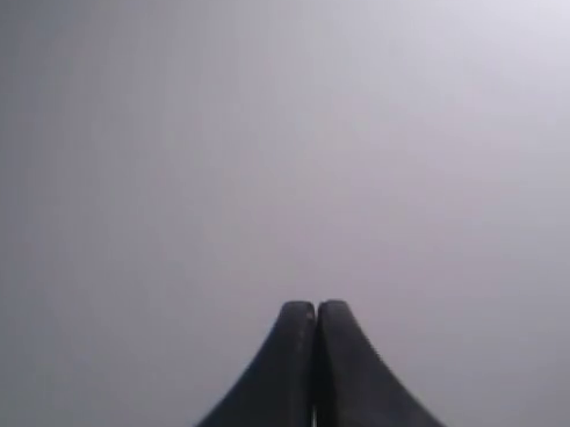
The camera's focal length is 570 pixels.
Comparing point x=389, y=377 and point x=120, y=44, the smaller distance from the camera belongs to point x=389, y=377.
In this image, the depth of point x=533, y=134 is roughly 59 centimeters.
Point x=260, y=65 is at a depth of 61 centimeters.
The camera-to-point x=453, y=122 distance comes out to 59 centimeters.
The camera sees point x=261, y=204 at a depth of 61 centimeters.
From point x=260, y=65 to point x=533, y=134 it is 30 centimeters.
